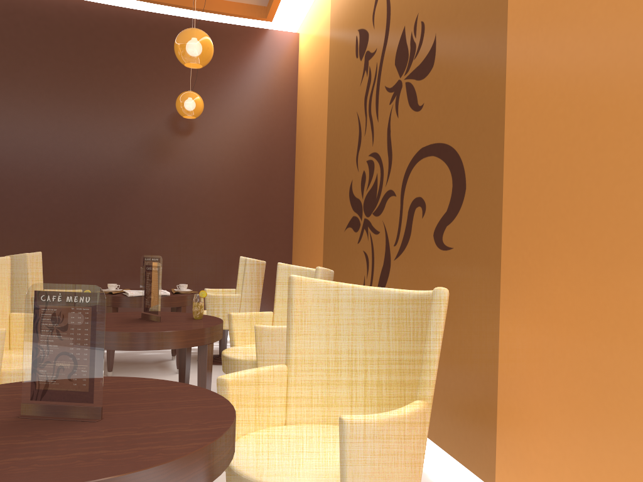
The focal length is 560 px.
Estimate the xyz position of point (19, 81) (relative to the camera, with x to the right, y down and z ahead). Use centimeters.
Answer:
(-320, -169, 591)

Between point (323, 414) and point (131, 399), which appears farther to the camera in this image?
point (323, 414)

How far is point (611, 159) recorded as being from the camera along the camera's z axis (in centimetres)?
182

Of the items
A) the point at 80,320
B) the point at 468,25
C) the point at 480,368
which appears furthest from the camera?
the point at 468,25

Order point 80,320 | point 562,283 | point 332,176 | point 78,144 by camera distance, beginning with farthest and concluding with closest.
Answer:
point 78,144 > point 332,176 > point 562,283 > point 80,320

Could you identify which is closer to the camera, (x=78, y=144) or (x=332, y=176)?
(x=332, y=176)

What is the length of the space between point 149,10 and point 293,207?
2884 mm

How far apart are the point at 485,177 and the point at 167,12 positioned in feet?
17.6

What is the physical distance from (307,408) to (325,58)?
4.27 m

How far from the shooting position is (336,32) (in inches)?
206

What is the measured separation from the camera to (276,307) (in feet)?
12.6

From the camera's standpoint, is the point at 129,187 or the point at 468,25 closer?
the point at 468,25

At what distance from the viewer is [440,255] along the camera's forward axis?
299 cm

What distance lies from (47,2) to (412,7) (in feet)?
14.8

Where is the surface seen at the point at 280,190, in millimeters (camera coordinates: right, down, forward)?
(-507, -623, 6863)

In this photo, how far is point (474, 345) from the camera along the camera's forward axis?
103 inches

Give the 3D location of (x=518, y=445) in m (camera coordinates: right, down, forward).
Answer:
(0.80, 0.83, 2.26)

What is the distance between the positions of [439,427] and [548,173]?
4.92 ft

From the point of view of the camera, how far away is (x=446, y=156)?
9.72 ft

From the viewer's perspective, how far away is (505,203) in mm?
2408

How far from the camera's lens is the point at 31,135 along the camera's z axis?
5960 mm

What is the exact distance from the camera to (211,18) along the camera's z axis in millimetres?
6765

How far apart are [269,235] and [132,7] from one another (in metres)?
3.11
